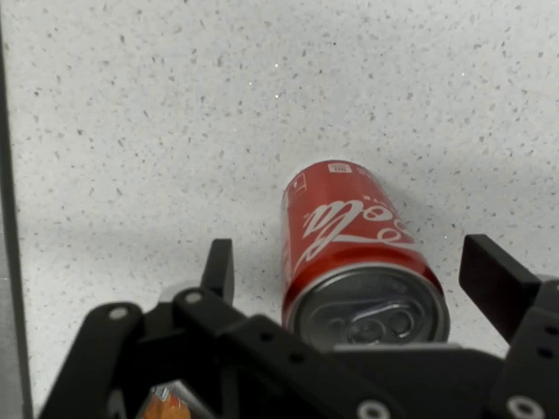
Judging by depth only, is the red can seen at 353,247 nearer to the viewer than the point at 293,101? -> Yes.
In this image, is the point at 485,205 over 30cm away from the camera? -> No.
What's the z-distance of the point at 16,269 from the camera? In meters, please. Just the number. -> 0.254
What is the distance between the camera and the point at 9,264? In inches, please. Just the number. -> 9.8
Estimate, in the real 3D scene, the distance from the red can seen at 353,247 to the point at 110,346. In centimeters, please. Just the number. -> 8.0
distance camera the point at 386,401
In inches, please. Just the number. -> 2.8
